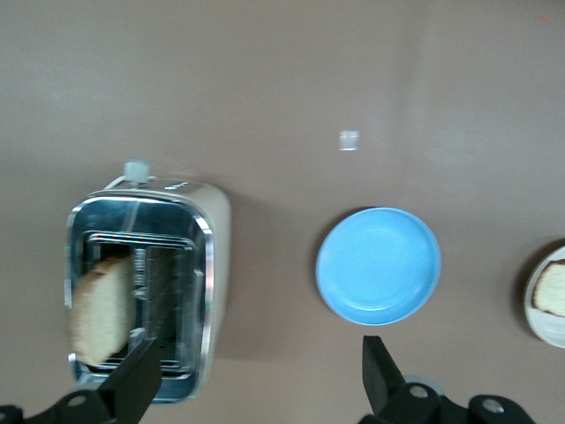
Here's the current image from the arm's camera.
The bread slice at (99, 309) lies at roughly 13 inches from the camera.
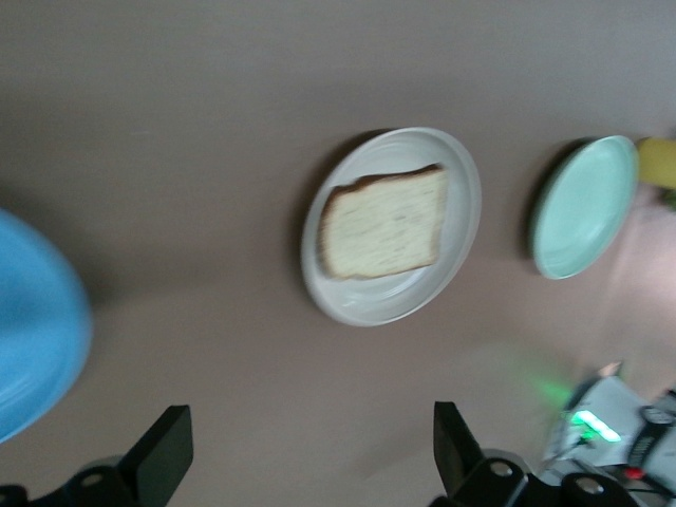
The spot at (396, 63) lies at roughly 14 inches from the camera.
